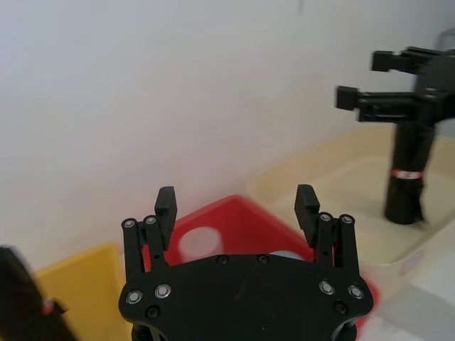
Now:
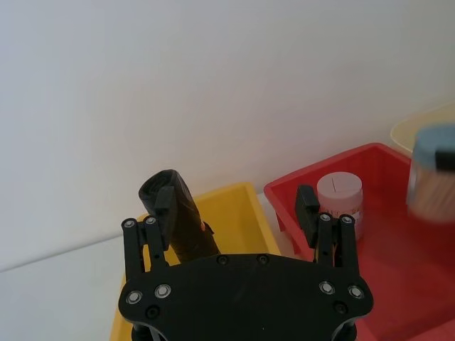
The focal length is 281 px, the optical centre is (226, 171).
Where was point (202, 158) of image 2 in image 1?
[56, 218]
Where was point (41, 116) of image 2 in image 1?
out of view
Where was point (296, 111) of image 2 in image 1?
[162, 167]
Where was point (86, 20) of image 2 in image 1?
out of view
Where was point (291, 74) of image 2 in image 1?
[155, 132]
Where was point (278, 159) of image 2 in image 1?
[146, 214]
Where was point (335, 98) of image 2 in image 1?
[199, 154]
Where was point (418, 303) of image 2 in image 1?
out of view
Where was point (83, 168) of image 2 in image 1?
out of view
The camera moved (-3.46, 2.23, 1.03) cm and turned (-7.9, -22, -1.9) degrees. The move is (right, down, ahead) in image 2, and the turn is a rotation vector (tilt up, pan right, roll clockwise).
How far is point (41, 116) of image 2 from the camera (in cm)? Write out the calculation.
In image 1: out of view, so can't triangulate
Depth by eye: about 36.9 cm
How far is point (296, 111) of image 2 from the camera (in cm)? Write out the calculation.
In image 1: (162, 167)
Lens distortion: small
Without the rotation = (162, 167) rotated by (7.9, 22, 1.9) degrees = (272, 127)
Shift in x = 272 - 296 = -24 px
Pixels from centre = 272 - 226 = 46 px
Depth = (focal length * move right - pixels from centre * move ahead) / shift = (281 * (-3.46) - 46 * 1.03) / (-24) = (-972.26 - 47.38) / (-24) = -1019.64 / (-24) = 42.5 cm
